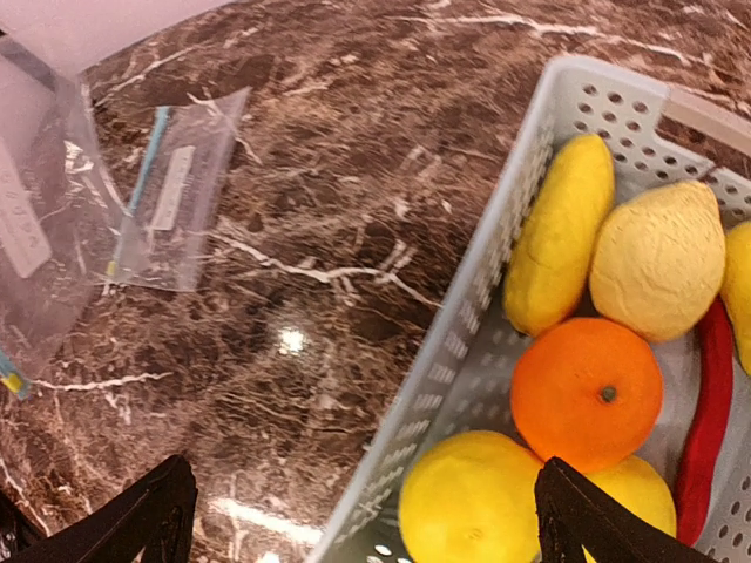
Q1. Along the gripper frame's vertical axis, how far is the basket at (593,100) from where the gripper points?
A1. Up: 9.9cm.

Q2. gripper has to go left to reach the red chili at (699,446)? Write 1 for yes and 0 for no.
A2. 0

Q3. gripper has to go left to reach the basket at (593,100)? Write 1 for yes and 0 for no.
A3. 0

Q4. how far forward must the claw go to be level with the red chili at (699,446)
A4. 4.0cm.

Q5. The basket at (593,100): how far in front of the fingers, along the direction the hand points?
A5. 14.3cm.

